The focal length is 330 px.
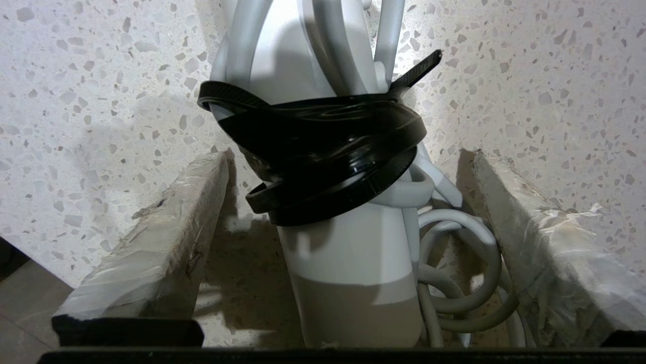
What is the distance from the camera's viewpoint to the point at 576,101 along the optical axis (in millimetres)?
143

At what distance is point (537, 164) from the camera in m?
0.148

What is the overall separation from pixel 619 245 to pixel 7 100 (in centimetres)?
27.5

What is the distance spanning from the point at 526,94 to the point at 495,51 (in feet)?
0.079

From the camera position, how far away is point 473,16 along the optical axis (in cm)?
12.9

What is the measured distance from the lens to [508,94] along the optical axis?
0.139 m

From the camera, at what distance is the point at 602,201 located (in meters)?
0.155

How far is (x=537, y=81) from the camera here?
139mm

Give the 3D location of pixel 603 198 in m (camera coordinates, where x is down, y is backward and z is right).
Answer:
(0.009, -0.154, 0.135)

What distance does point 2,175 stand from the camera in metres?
0.122

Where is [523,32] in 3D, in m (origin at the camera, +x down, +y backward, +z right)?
(-0.062, -0.134, 0.083)

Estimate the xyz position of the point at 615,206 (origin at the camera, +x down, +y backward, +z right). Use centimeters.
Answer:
(1.3, -15.6, 14.2)

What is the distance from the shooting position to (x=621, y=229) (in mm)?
159

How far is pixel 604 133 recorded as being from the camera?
14.7 centimetres

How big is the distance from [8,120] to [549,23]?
0.216 meters

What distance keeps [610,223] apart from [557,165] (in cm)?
4.4
